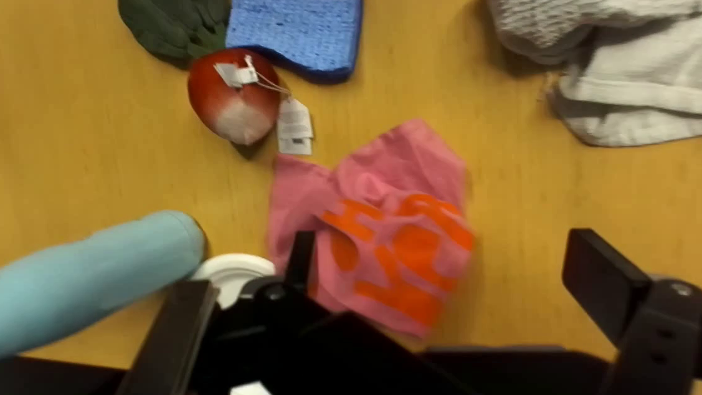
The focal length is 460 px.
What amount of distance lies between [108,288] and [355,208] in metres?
0.205

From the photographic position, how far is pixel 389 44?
0.372 metres

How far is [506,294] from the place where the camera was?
1.238 feet

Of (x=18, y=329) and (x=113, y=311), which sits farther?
(x=113, y=311)

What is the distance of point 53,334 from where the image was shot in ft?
1.056

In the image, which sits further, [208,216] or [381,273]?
[208,216]

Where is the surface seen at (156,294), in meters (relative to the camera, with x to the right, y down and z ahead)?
(-0.216, 0.107, 0.512)

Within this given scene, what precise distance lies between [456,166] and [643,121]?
13.1 centimetres

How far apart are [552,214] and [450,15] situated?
17.4 centimetres

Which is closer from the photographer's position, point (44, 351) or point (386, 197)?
point (386, 197)

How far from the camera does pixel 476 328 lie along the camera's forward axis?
0.391 m

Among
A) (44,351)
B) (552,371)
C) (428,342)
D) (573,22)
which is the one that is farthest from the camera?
(44,351)

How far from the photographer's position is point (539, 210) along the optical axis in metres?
0.356

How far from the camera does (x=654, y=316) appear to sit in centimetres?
9.0

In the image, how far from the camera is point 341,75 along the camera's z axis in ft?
1.277

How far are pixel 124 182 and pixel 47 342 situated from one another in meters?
0.213

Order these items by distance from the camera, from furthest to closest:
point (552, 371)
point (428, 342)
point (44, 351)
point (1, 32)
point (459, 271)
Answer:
point (44, 351)
point (1, 32)
point (428, 342)
point (459, 271)
point (552, 371)

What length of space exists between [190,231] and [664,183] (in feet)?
1.332

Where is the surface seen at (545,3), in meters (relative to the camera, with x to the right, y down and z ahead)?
(0.117, -0.117, 0.274)

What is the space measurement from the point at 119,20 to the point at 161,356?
1.520 ft

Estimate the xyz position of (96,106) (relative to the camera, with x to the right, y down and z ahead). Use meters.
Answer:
(-0.267, -0.096, 0.488)

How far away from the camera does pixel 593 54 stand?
29.6 cm

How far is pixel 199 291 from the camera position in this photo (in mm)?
111
